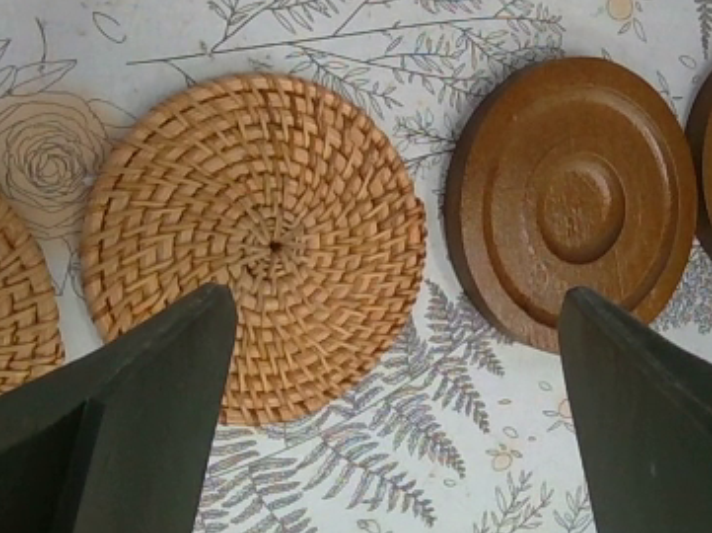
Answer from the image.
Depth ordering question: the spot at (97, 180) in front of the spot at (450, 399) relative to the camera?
yes
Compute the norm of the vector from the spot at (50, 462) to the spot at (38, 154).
around 155mm
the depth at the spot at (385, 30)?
around 249mm
